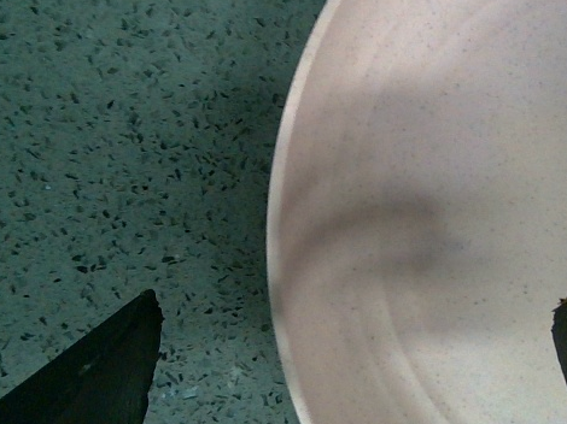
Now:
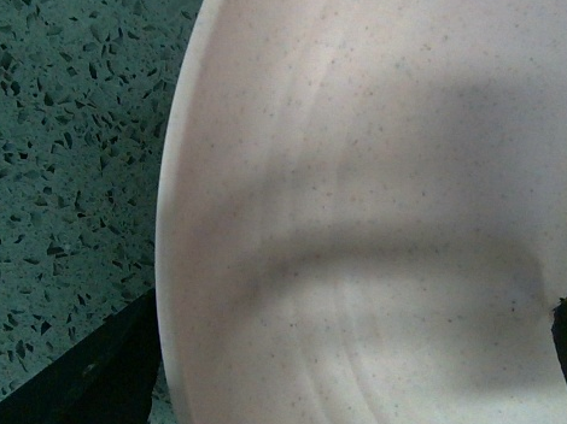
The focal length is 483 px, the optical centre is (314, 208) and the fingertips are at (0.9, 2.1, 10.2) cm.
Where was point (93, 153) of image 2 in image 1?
[196, 183]
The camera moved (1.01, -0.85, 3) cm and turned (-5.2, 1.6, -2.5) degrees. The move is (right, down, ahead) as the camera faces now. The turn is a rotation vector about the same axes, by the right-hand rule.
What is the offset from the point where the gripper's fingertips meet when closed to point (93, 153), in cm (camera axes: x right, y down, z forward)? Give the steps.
Same point in image 1: (196, 183)
Lens distortion: small
With the camera's turn undone = (196, 183) rotated by (5.2, -1.6, 2.5) degrees = (183, 133)
Disparity in x = 183 - 93 = 90 px
Pixels from centre = 183 - 314 = -131 px
Depth = (focal length * move right - pixels from centre * move ahead) / disparity = (483 * 1.01 - (-131) * 3) / 90 = (487.83 - (-393)) / 90 = 880.83 / 90 = 9.8 cm
Right of the camera = (x - centre x) * depth / focal length = (93 - 314) * 9.8 / 483 = -4.5 cm
Down from the camera = (y - centre y) * depth / focal length = (153 - 208) * 9.8 / 483 = -1.1 cm
Offset = (right, down, depth) - fingertips = (-4.5, -1.1, 9.8) - (0.9, 2.1, 10.2) = (-5.4, -3.2, -0.4) cm
Between the fingers? no
